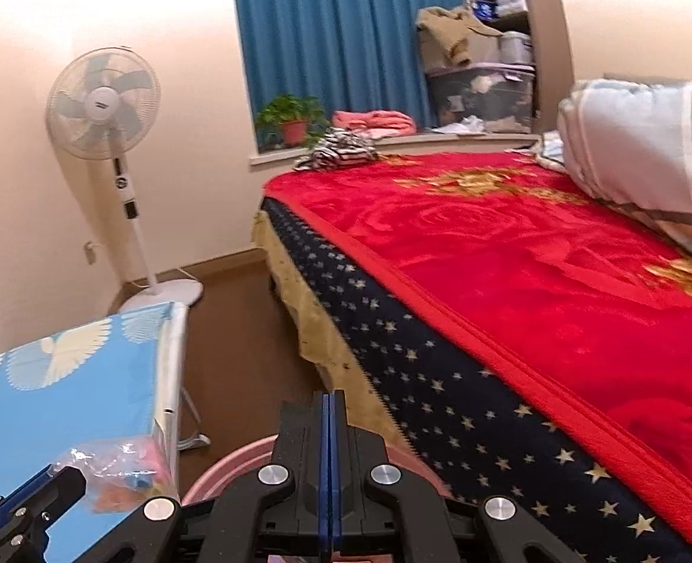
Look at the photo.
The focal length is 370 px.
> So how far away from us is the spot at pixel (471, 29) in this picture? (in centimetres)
192.7 cm
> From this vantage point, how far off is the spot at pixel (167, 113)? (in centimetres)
134.6 cm
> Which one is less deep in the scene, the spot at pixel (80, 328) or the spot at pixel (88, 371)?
The spot at pixel (88, 371)
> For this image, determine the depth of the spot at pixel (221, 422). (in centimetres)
83.1 cm
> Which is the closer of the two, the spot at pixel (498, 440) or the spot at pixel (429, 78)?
The spot at pixel (498, 440)
